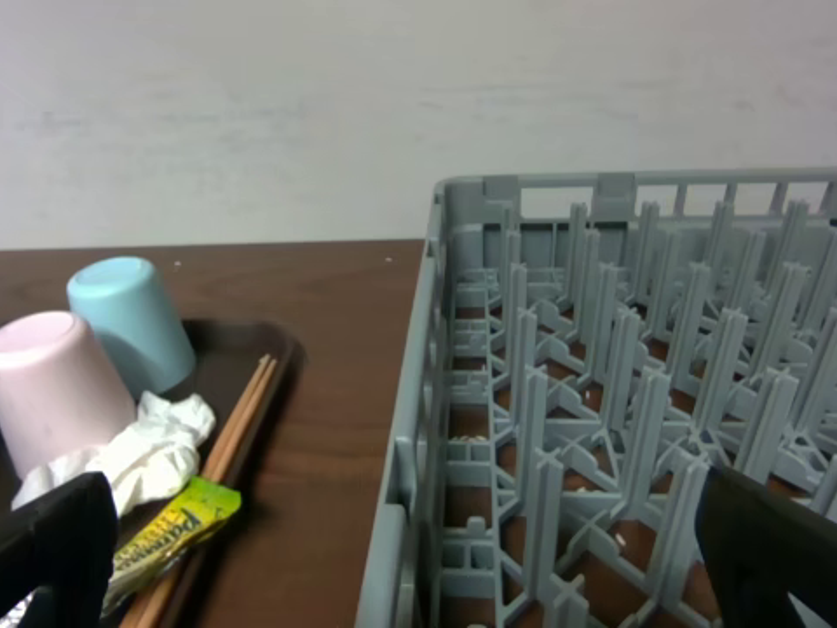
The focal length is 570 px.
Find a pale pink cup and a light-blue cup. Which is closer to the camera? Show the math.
Pale pink cup: pixel (63, 407), depth: about 31.5 cm
Light-blue cup: pixel (119, 297), depth: about 36.6 cm
Comparison: 31.5 < 36.6
Closer to the camera: pale pink cup
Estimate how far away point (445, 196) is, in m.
0.449
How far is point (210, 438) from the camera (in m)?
0.358
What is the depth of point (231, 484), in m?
0.314
